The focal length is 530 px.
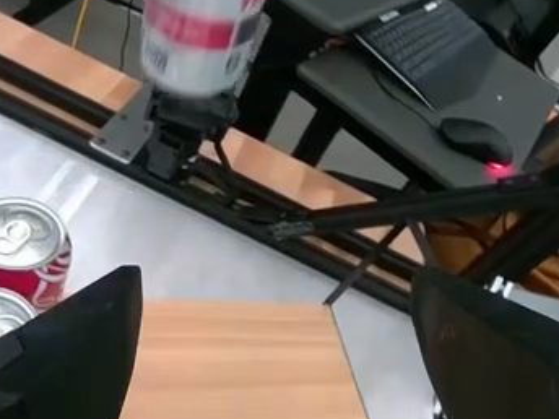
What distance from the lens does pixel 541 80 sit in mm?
1134

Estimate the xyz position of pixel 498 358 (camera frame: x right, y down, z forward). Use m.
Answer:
(0.032, 0.022, 0.081)

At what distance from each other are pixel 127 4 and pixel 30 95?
1.894 m

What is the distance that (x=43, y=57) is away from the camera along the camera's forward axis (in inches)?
25.49

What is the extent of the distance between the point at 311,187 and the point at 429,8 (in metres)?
0.568

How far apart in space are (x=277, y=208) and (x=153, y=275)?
0.173 m

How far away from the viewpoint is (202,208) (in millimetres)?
586

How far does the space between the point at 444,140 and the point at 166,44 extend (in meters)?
0.625

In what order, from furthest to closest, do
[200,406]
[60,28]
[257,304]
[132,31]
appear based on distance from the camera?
[132,31] > [60,28] > [257,304] > [200,406]

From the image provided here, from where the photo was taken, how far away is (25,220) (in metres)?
0.293

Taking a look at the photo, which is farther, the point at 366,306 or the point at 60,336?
the point at 366,306

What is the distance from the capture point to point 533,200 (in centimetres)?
48.0

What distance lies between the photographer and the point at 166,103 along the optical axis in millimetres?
494

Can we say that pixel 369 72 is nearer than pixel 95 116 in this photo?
No

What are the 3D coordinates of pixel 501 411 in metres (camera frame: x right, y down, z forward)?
(0.032, 0.030, 0.081)

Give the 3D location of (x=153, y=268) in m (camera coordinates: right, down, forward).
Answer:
(-0.125, 0.058, 0.511)

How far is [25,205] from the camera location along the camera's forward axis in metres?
0.300

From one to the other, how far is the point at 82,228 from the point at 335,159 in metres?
0.494

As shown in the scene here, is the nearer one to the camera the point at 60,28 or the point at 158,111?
the point at 158,111

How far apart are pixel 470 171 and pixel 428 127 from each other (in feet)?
0.292

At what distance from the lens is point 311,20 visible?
75.3cm

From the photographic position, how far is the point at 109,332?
0.082m

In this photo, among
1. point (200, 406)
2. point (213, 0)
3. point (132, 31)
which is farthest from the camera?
point (132, 31)
